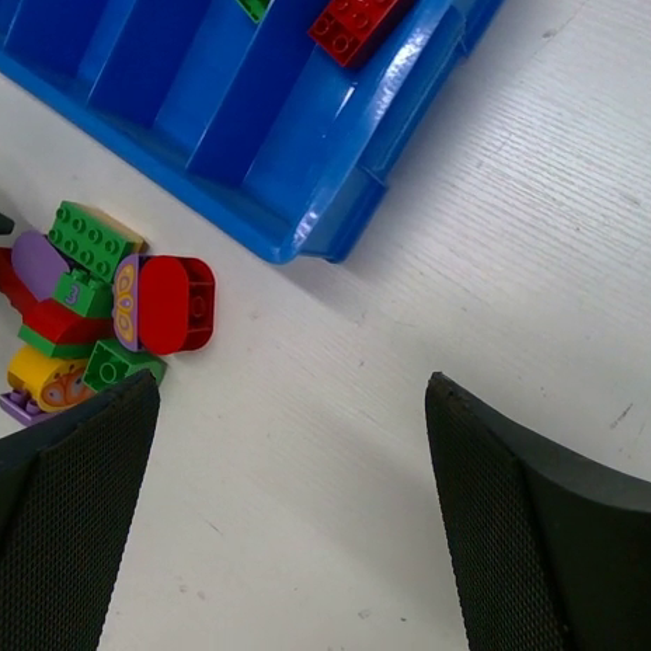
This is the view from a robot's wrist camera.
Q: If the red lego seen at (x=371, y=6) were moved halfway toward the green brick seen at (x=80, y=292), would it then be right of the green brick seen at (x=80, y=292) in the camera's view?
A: yes
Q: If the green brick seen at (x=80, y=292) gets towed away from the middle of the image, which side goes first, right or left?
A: left
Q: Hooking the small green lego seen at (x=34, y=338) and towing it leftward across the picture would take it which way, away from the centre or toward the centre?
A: away from the centre
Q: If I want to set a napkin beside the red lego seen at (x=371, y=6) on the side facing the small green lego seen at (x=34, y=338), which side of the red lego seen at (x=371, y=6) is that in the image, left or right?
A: left
